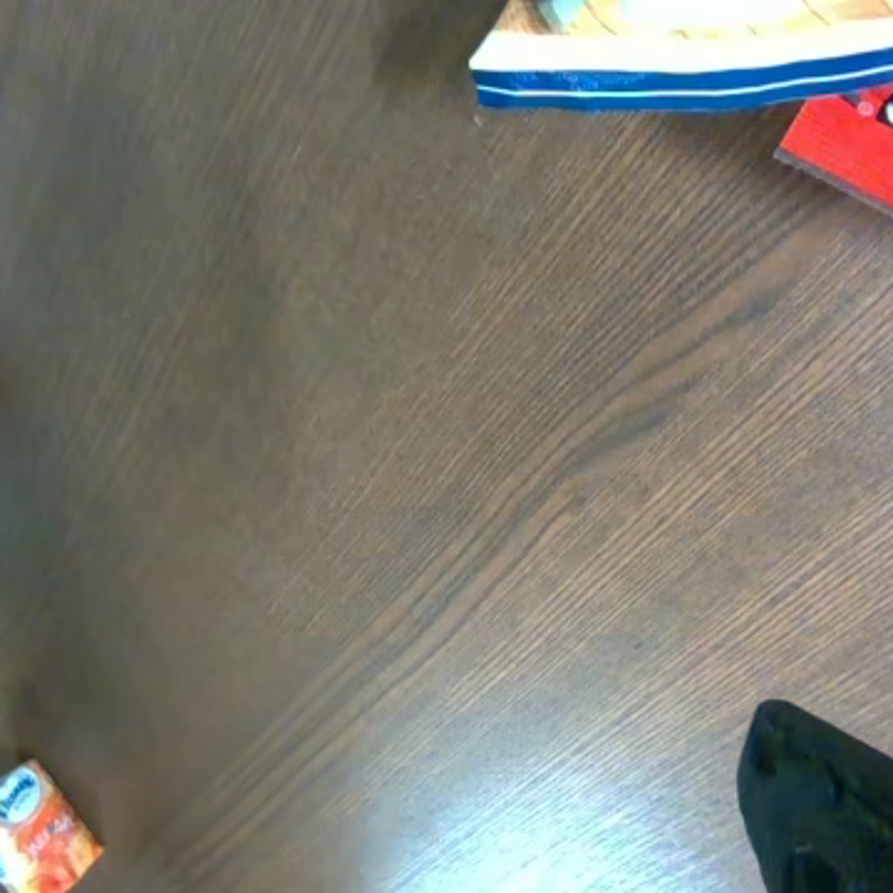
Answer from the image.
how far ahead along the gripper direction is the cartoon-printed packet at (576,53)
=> Estimated 14.5cm.
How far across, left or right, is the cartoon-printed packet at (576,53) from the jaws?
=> 5.4cm to the right, more or less.
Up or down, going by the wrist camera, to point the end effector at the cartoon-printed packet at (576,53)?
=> In the picture, up.
